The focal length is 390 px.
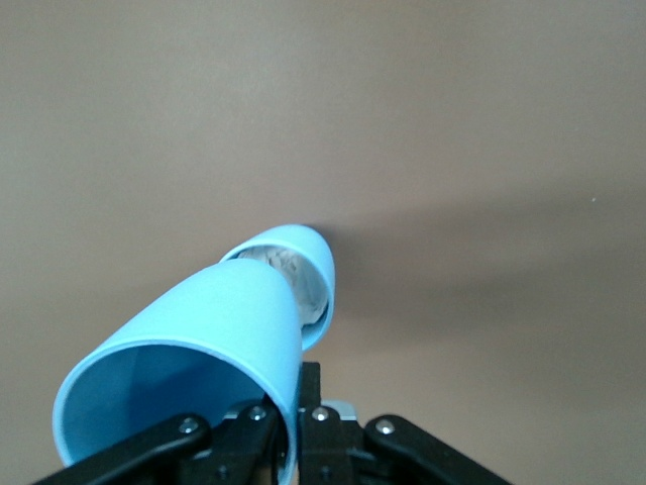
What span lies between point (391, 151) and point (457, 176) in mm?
56

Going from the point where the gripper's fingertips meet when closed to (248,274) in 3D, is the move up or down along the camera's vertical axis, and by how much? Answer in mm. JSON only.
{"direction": "up", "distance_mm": 47}

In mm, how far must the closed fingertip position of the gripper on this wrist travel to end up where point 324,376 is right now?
212

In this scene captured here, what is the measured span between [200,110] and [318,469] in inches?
11.73

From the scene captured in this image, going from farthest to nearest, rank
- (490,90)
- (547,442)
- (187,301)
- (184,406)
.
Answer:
(547,442) > (490,90) > (184,406) > (187,301)

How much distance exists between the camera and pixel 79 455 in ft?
0.409

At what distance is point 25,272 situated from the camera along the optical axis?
0.373 meters

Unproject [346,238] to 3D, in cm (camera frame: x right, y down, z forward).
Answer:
(1.8, -0.4, 33.1)

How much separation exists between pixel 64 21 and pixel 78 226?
0.169m

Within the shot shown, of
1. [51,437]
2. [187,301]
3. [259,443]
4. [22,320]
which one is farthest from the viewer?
[51,437]

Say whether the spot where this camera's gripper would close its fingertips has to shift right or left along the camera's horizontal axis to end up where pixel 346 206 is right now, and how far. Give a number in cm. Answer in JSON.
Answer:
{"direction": "right", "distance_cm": 2.8}

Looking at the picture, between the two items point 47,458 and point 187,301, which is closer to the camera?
point 187,301

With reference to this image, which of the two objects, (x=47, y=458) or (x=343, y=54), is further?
(x=47, y=458)

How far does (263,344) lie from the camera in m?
0.125

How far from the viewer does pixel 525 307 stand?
329 millimetres

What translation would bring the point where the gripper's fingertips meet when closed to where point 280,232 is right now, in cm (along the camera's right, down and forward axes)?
(-2.2, -6.8, 12.4)

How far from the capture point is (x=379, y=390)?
364 mm

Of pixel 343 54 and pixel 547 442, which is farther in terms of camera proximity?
pixel 547 442

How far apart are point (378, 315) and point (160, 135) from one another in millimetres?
241

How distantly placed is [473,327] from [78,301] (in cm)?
37.0

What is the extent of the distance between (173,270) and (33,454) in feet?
0.931

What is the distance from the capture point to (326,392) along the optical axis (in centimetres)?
37.0

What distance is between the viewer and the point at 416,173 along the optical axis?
0.312 metres

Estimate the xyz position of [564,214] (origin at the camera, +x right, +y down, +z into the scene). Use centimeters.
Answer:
(19.0, -2.3, 30.7)

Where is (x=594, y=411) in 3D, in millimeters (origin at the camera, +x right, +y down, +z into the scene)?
(241, 150, 347)

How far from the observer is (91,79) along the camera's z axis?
32.1 centimetres

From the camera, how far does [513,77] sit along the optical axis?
0.287 m
